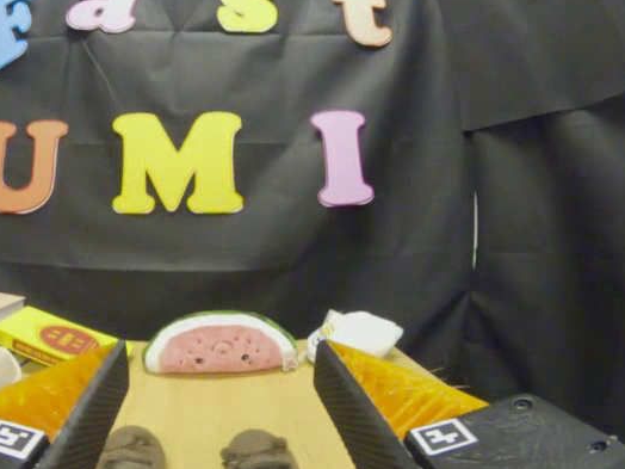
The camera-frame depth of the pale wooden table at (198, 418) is 21.4 in.
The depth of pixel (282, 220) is 41.1 in.
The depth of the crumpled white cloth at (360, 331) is 29.4 in.
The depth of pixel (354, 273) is 44.3 in.
